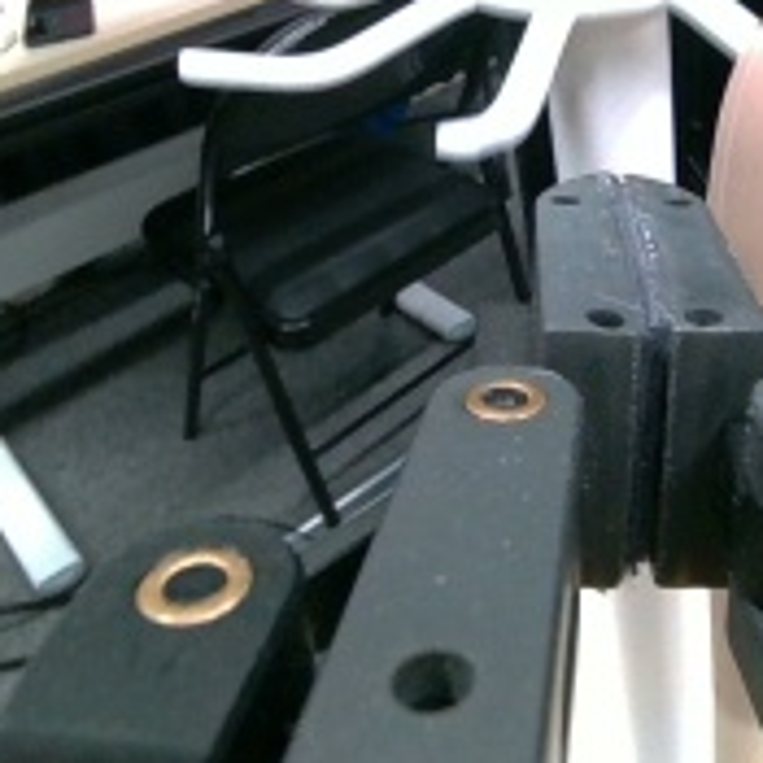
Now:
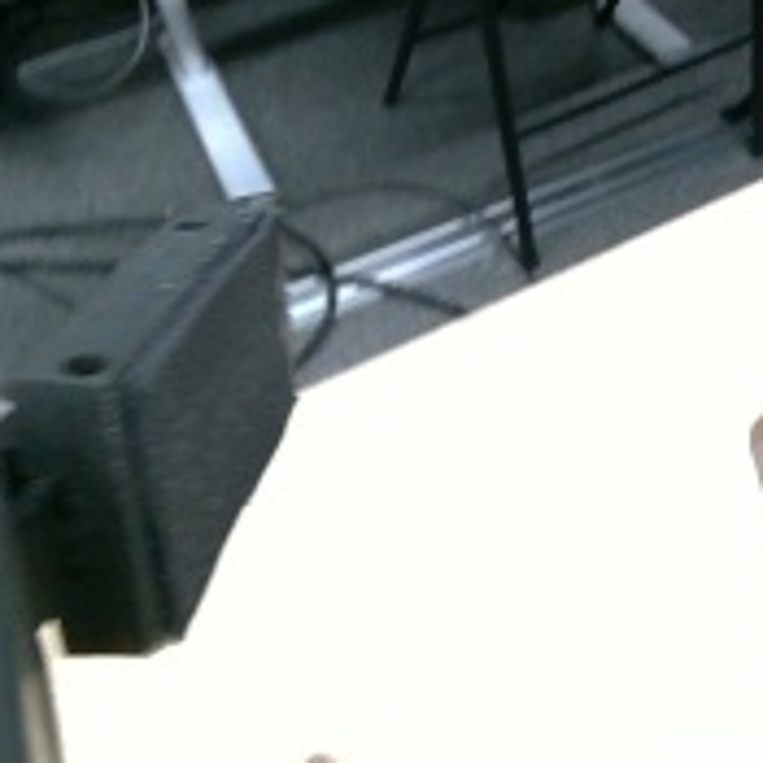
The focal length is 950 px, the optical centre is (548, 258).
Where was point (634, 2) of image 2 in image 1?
[414, 288]
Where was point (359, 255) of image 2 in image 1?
hidden
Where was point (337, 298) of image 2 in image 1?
hidden
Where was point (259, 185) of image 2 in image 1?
[63, 554]
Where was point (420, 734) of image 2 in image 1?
out of view
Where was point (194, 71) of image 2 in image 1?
out of view
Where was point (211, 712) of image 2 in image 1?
out of view
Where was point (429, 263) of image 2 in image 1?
hidden
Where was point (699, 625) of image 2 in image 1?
out of view
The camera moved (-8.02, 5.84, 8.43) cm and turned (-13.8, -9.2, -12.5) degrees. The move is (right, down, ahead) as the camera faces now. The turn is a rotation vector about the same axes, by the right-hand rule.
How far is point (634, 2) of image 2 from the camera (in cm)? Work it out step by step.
In image 1: (414, 288)
Lens distortion: small
Without the rotation = (414, 288) rotated by (13.8, 9.2, 12.5) degrees = (588, 45)
Disparity in x = 588 - 634 = -46 px
Pixels from centre = 588 - 548 = 40 px
Depth = (focal length * move right - pixels from centre * move ahead) / disparity = (950 * (-8.02) - 40 * 8.43) / (-46) = (-7619 - 337.2) / (-46) = -7956.2 / (-46) = 173.0 cm
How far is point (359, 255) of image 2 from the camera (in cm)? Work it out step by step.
In image 1: hidden, so can't triangulate
Estimated depth ~ 136.9 cm
